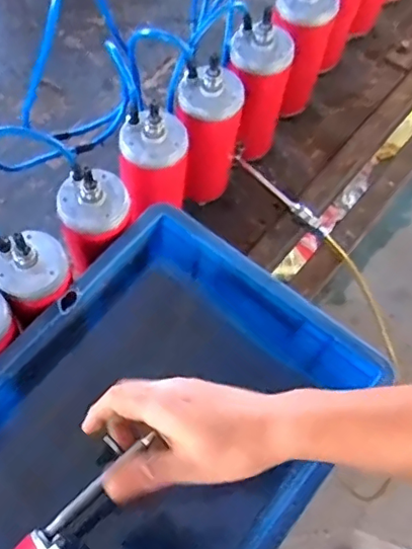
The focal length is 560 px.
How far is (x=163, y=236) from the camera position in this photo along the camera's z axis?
0.622 meters

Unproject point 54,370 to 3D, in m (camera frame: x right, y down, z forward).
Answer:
(-0.167, 0.105, 0.597)

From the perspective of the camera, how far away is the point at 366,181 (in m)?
1.685

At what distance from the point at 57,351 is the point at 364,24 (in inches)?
27.11

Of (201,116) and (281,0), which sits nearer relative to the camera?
(201,116)

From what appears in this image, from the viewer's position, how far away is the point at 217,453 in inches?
15.88

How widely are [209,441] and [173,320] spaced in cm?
25.5

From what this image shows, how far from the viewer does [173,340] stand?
65.0cm

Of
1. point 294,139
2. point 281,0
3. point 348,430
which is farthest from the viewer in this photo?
point 294,139

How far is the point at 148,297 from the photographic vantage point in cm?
63.7

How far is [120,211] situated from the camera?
580 millimetres

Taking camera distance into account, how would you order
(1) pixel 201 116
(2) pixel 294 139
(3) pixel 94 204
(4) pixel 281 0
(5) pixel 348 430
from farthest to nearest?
(2) pixel 294 139 → (4) pixel 281 0 → (1) pixel 201 116 → (3) pixel 94 204 → (5) pixel 348 430

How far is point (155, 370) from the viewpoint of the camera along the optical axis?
0.644 meters

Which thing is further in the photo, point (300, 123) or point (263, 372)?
point (300, 123)

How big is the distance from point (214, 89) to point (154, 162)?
0.371ft

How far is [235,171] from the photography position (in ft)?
2.595

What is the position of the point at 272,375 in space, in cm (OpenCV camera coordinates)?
(7.8, 12.0, 66.9)

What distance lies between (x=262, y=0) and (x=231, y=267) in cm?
57.6

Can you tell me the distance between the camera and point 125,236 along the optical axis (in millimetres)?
601

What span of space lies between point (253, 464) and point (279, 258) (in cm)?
41.9

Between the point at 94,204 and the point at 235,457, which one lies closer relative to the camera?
the point at 235,457

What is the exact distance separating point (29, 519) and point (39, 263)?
0.261 m

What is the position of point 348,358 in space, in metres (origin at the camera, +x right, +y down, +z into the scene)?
(0.136, 0.082, 0.556)
